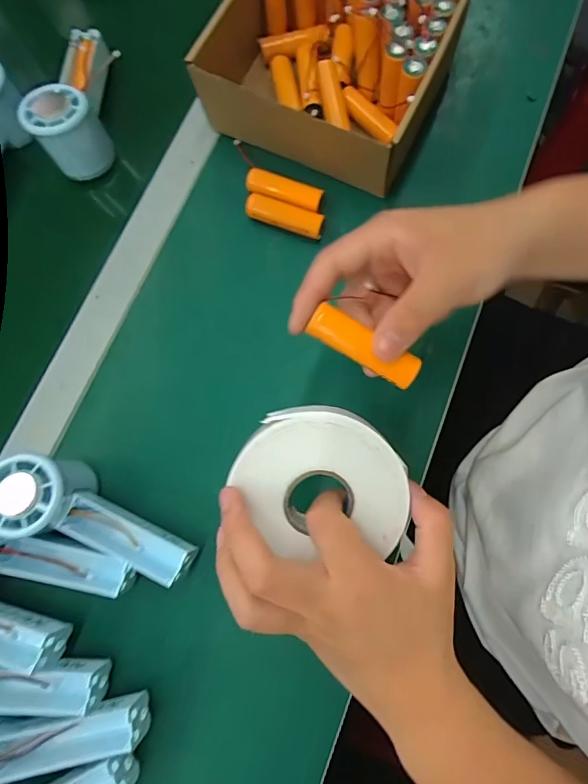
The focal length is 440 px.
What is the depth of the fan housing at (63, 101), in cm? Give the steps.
Opposite edges: (77, 29), (70, 180)
True size ≈ 14.1 cm
Apparent size = sqrt((77 - 70)^2 + (180 - 29)^2) = 151 px
Distance = focal length * true size / apparent size = 440 * 14.1 / 151 = 41.1 cm
